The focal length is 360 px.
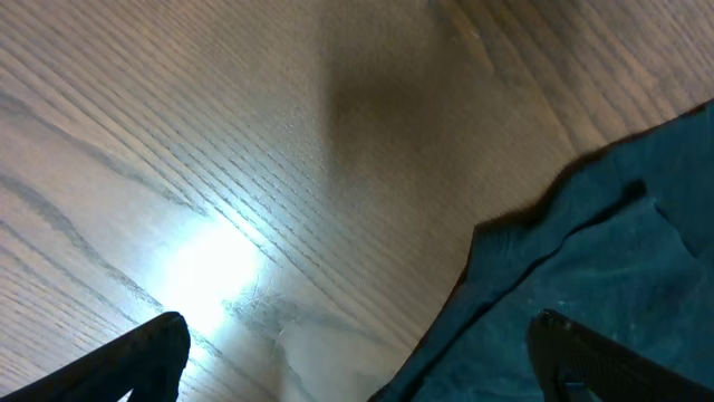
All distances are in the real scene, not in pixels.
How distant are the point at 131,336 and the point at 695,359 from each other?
1.260 ft

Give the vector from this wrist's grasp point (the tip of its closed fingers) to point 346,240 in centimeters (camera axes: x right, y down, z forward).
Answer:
(-0.8, -0.8, 14.2)

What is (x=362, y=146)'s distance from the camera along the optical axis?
0.226 metres

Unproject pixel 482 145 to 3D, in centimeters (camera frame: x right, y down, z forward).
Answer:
(7.9, -3.6, 23.3)

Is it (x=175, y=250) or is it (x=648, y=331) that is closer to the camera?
(x=175, y=250)

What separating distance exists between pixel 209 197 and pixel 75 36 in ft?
0.372

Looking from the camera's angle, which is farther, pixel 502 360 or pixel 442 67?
pixel 502 360

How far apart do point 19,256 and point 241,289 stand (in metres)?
0.134

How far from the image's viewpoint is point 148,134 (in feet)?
0.699

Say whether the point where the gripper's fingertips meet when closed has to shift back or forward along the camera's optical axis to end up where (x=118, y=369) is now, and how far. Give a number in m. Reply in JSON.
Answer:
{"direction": "back", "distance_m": 0.027}

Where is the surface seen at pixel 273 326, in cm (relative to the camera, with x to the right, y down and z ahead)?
(-5.8, 8.4, 24.3)

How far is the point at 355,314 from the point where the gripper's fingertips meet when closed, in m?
0.158

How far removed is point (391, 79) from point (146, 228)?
176mm

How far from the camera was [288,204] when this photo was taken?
9.01 inches

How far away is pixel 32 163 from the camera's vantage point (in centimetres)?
21.0

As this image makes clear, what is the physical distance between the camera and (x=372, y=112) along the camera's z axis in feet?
0.732

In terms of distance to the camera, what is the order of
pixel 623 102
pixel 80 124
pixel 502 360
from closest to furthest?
pixel 80 124, pixel 623 102, pixel 502 360

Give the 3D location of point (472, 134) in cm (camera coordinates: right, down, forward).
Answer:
(7.2, -4.3, 23.2)

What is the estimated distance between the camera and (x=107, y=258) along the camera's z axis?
8.83 inches

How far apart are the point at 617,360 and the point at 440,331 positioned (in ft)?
0.652

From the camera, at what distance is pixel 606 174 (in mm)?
245

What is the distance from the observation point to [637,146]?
24.4cm

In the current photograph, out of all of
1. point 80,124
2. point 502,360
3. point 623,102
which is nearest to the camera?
point 80,124

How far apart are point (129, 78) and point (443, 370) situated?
0.277 metres

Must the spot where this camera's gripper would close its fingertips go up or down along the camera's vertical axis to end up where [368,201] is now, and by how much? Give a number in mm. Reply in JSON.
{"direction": "up", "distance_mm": 34}

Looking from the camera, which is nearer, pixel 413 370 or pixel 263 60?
pixel 263 60

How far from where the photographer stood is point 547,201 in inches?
9.65
